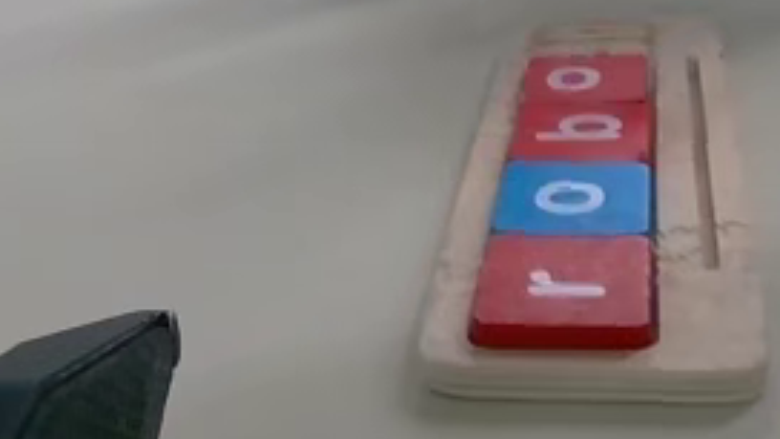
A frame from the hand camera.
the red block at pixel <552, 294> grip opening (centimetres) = 3
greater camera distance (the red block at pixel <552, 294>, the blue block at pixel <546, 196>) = blue block
